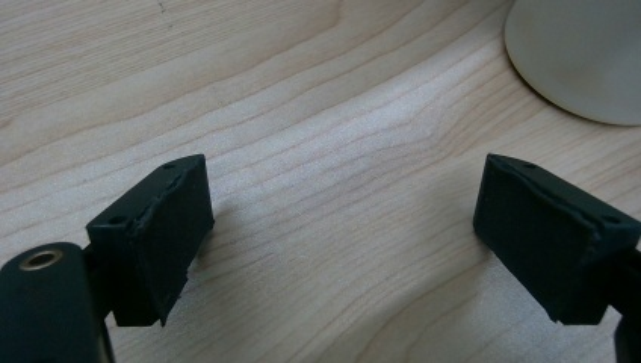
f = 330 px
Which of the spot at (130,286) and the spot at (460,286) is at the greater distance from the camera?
The spot at (460,286)

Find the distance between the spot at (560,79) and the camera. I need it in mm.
Around 111 mm

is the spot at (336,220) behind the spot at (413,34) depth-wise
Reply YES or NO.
NO

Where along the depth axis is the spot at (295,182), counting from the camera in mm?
Around 107 mm

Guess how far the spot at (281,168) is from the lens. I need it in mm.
Around 109 mm

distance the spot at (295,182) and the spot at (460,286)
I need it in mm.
Around 59 mm

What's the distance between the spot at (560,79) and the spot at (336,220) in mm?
Around 90 mm

